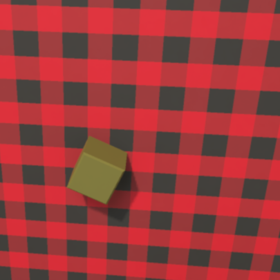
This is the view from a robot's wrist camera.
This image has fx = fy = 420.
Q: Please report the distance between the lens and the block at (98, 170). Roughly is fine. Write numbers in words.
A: Eight inches
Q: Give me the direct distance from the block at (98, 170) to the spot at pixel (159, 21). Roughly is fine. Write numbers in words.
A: Three inches
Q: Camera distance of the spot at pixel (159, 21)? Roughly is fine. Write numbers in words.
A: Eight inches
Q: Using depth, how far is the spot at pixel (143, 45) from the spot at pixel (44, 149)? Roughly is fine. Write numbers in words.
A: Three inches
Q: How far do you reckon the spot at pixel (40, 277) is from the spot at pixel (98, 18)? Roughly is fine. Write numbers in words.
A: Six inches
